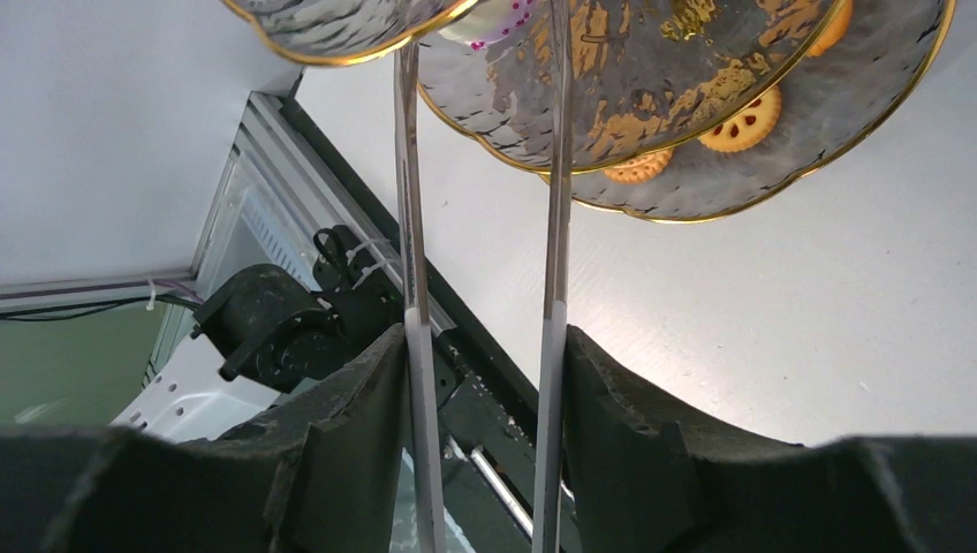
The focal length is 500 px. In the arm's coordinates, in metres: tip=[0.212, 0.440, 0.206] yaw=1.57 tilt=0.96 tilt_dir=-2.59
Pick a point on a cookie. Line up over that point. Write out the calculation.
Cookie: pixel (737, 135)
Spot straight below the gripper: (677, 273)
Error right in the image ≈ 0.032 m
Error up in the image ≈ 0.079 m
Image right, in the arm's axes = (cos(yaw), sin(yaw)) = (cos(1.57), sin(1.57)) = (0.001, 1.000)
Image up, in the arm's axes = (-sin(yaw), cos(yaw)) = (-1.000, 0.001)
Move = error right × image right + error up × image up = 0.032 × (0.001, 1.000) + 0.079 × (-1.000, 0.001) = (-0.079, 0.032) m
Goal = tip + move = (0.212, 0.440) + (-0.079, 0.032) = (0.133, 0.472) m
Length of the move = √((-0.079)² + 0.032²) = 0.085 m
Lined up already (within 0.02 m)? 0.085 ≥ 0.02, so no
